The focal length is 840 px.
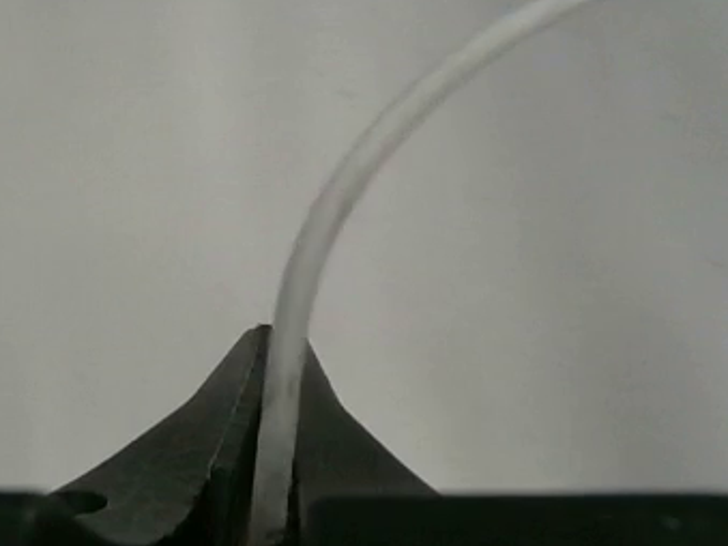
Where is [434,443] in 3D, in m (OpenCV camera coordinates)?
(0.028, 0.069, 0.344)

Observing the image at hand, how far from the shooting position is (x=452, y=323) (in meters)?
0.360

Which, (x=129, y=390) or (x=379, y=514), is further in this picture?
(x=129, y=390)

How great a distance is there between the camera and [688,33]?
0.408m

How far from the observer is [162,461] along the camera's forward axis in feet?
0.282

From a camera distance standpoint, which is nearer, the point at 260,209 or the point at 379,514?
the point at 379,514

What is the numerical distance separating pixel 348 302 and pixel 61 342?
12.4cm

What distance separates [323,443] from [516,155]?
0.311 m

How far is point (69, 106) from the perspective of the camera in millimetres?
389

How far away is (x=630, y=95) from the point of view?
15.62 inches

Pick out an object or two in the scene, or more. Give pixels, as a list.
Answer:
- thin white cord [482,48]

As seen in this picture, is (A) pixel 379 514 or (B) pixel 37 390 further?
(B) pixel 37 390

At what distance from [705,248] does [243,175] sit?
20.5 centimetres

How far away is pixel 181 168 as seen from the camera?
0.380 meters

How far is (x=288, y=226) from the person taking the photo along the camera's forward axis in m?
0.372

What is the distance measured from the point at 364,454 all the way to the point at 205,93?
12.94 inches

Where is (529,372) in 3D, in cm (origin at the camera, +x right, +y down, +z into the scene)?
(6.8, 4.1, 35.4)

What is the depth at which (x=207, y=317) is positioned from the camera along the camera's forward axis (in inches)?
14.11
